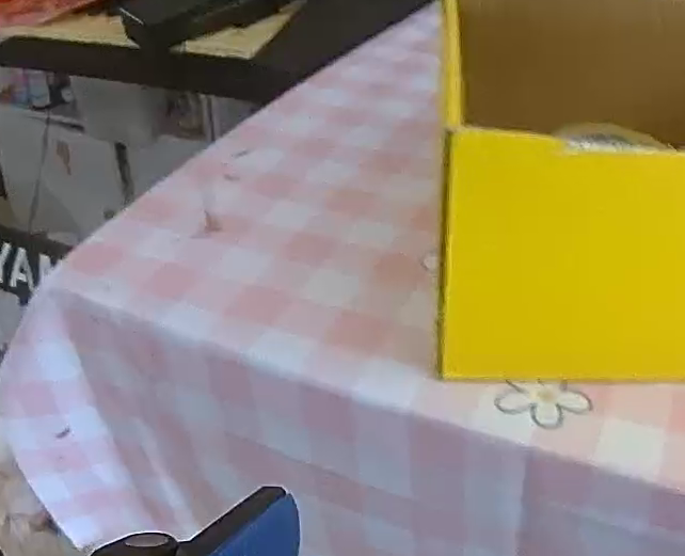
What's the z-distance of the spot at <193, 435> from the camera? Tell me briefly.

About 0.411 m.

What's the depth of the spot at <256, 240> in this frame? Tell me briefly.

About 0.430 m from the camera.

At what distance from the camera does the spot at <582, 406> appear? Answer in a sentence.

The spot at <582, 406> sits about 0.318 m away.

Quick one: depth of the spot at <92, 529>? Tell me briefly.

Estimated at 0.529 m.

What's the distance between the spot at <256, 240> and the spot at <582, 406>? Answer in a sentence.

I'd say 0.198 m.

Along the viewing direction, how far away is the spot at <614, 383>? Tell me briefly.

Around 0.327 m.

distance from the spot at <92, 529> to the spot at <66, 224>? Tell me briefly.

Best guess: 1.005 m.

